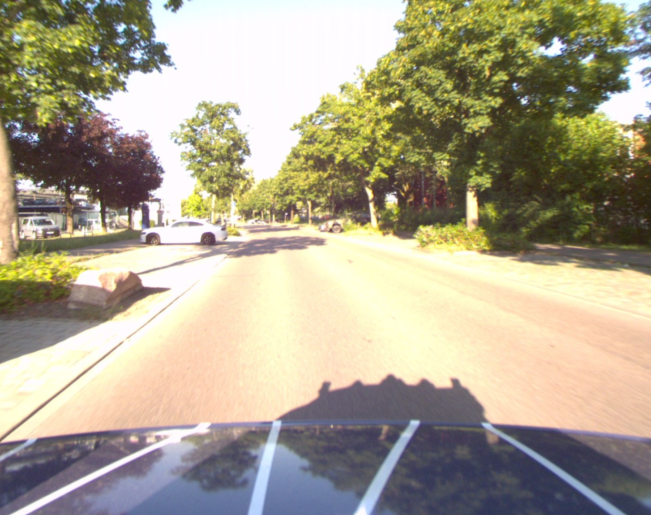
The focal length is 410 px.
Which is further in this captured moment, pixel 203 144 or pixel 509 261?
pixel 203 144

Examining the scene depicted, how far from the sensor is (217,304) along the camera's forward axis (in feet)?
25.8

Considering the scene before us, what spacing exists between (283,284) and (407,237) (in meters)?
22.0

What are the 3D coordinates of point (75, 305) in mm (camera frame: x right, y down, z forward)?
(-4075, 794, 6261)

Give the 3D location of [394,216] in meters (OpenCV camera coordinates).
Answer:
(7.06, -4.54, 44.74)

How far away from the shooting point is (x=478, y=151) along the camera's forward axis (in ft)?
54.1

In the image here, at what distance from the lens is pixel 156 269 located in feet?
42.2

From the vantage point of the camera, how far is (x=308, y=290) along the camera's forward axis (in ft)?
30.1

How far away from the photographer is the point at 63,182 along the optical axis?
2874cm

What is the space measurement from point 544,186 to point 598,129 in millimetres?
3528

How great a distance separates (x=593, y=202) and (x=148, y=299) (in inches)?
778

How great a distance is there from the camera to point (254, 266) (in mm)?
13563

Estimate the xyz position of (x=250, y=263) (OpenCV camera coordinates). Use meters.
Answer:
(-2.79, 0.21, 14.41)

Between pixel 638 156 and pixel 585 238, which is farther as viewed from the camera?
pixel 585 238

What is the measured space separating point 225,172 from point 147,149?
45.6 feet

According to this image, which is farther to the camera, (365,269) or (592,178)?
(592,178)

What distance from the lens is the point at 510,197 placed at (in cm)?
2336

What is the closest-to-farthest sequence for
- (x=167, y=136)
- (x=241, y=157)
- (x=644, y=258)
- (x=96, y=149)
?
1. (x=644, y=258)
2. (x=96, y=149)
3. (x=167, y=136)
4. (x=241, y=157)

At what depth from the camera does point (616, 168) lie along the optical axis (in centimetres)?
1944

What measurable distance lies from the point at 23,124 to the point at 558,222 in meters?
20.7

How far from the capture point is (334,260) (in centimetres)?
1521

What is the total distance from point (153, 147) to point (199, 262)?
32.2 meters

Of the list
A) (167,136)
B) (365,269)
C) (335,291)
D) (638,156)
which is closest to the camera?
(335,291)
